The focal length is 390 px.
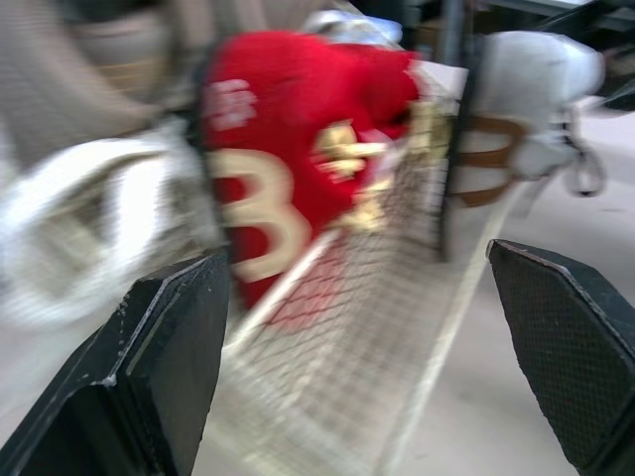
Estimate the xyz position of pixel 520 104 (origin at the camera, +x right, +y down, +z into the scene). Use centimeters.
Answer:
(10.3, -6.8, 20.3)

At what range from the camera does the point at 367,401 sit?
25.2 cm

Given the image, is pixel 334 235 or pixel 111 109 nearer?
pixel 111 109

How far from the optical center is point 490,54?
200mm

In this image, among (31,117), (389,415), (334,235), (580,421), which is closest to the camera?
(580,421)

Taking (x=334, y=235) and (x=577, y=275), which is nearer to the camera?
(x=577, y=275)

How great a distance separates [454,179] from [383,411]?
153 mm

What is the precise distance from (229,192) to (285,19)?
0.10m

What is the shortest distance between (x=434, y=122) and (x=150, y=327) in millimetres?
211

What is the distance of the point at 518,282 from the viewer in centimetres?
8.8

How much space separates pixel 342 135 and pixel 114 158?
0.08m

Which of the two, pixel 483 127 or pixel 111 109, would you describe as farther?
pixel 483 127

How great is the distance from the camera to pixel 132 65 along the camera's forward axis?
0.14 meters

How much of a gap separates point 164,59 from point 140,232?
7.0 cm

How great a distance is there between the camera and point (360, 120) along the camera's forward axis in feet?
0.56

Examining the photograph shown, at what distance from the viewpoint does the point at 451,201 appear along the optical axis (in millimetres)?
261

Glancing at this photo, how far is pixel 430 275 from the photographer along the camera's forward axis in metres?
0.33

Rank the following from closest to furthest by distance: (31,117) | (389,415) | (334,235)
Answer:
1. (31,117)
2. (334,235)
3. (389,415)

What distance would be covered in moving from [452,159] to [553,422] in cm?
18.6

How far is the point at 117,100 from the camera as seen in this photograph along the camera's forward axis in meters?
0.12

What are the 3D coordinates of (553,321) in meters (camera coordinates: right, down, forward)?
(0.044, 0.017, 0.075)

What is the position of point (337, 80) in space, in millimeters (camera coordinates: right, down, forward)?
(6, -54, 137)

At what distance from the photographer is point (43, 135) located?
0.12 metres
